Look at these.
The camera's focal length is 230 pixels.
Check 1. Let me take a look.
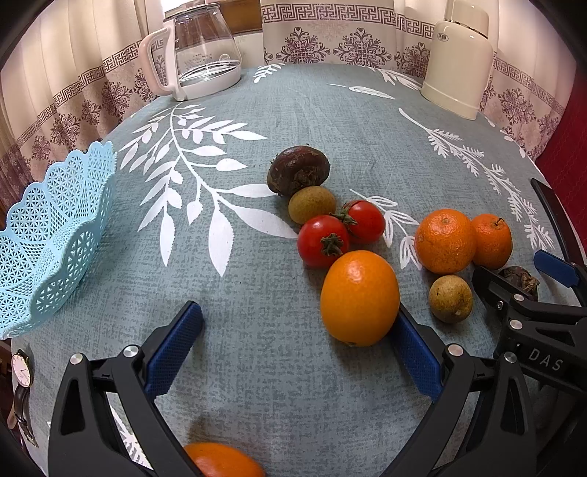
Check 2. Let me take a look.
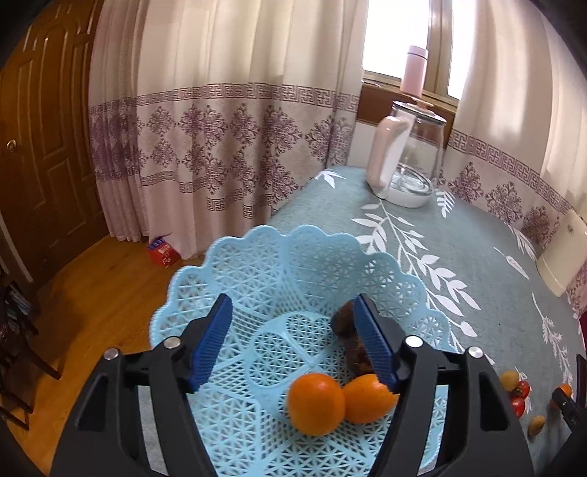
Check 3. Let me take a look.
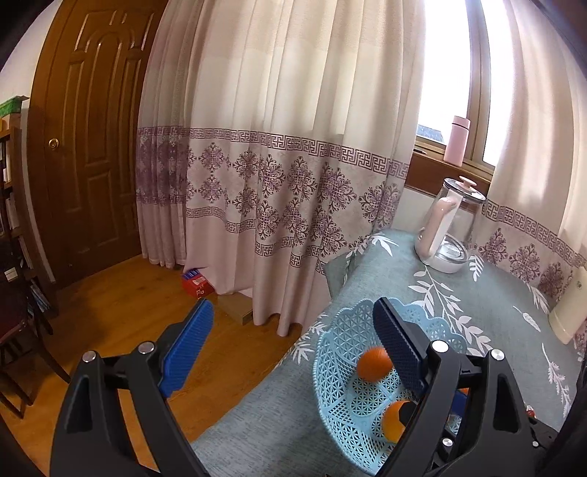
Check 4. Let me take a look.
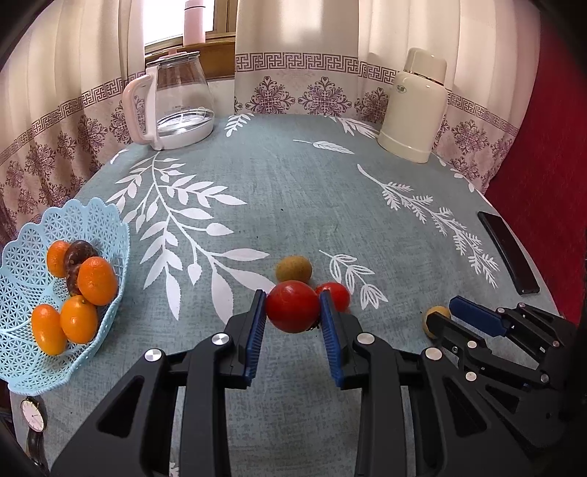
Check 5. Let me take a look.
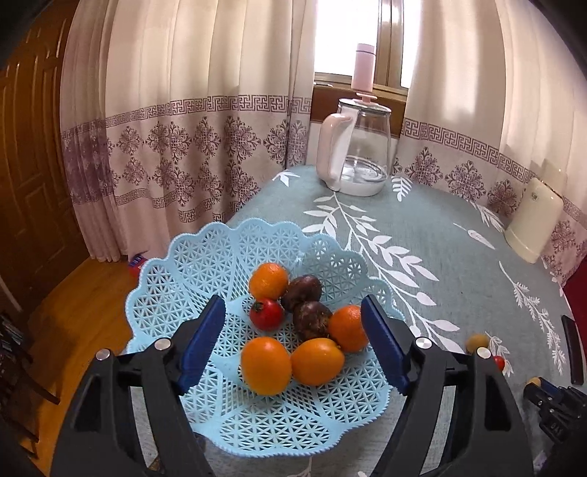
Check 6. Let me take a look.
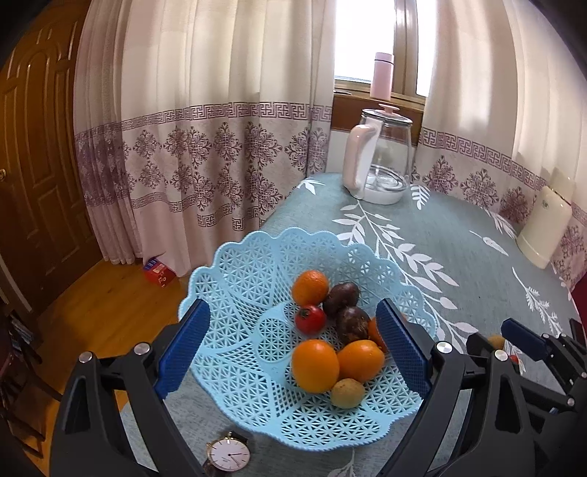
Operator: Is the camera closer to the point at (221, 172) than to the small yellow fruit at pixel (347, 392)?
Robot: No.
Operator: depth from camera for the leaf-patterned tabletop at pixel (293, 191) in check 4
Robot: The estimated depth of the leaf-patterned tabletop at pixel (293, 191) in check 4 from the camera is 27.9 cm.
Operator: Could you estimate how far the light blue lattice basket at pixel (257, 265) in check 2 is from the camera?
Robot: In camera coordinates, the light blue lattice basket at pixel (257, 265) in check 2 has a depth of 19.3 cm.
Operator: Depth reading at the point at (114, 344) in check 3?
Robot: In camera coordinates, the point at (114, 344) in check 3 has a depth of 79.2 cm.
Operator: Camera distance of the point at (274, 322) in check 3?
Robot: The distance between the lens and the point at (274, 322) in check 3 is 112.2 cm.
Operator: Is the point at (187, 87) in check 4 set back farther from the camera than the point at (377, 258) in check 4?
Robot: Yes.
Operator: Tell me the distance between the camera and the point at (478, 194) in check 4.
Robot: The range from the camera to the point at (478, 194) in check 4 is 33.6 cm.
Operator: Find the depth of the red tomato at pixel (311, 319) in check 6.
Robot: In camera coordinates, the red tomato at pixel (311, 319) in check 6 has a depth of 19.2 cm.
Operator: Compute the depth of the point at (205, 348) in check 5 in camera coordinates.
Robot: Looking through the camera, the point at (205, 348) in check 5 is about 8.6 cm away.
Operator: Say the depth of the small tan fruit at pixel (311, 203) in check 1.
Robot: The image puts the small tan fruit at pixel (311, 203) in check 1 at a depth of 13.0 cm.
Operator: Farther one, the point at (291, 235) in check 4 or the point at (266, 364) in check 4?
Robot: Looking at the point at (291, 235) in check 4 and the point at (266, 364) in check 4, the one further back is the point at (291, 235) in check 4.
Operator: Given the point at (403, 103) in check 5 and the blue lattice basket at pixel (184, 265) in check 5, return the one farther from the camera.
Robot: For the point at (403, 103) in check 5 versus the blue lattice basket at pixel (184, 265) in check 5, the deeper object is the point at (403, 103) in check 5.
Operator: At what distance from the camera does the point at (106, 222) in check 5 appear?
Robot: In camera coordinates, the point at (106, 222) in check 5 has a depth of 102.4 cm.
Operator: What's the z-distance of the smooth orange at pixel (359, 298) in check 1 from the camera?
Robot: Looking through the camera, the smooth orange at pixel (359, 298) in check 1 is about 8.3 cm away.
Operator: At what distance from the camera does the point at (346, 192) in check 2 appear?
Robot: The point at (346, 192) in check 2 appears at a camera distance of 39.4 cm.
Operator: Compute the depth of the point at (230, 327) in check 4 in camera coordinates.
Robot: The image puts the point at (230, 327) in check 4 at a depth of 9.1 cm.
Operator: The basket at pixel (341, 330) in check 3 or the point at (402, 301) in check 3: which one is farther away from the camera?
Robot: Looking at the basket at pixel (341, 330) in check 3 and the point at (402, 301) in check 3, the one further back is the point at (402, 301) in check 3.
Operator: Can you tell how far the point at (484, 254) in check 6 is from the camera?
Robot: From where the picture was taken, the point at (484, 254) in check 6 is about 31.9 cm away.
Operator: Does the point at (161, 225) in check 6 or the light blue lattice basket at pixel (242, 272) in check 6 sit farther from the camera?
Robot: Out of the point at (161, 225) in check 6 and the light blue lattice basket at pixel (242, 272) in check 6, the one further from the camera is the point at (161, 225) in check 6.
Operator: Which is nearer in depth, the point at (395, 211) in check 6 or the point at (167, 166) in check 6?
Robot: Looking at the point at (395, 211) in check 6 and the point at (167, 166) in check 6, the camera sits closer to the point at (395, 211) in check 6.
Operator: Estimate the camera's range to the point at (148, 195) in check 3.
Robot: Relative to the camera, the point at (148, 195) in check 3 sits at a depth of 112.8 cm.
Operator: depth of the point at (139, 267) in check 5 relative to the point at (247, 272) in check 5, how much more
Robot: The depth of the point at (139, 267) in check 5 exceeds that of the point at (247, 272) in check 5 by 83.7 cm.
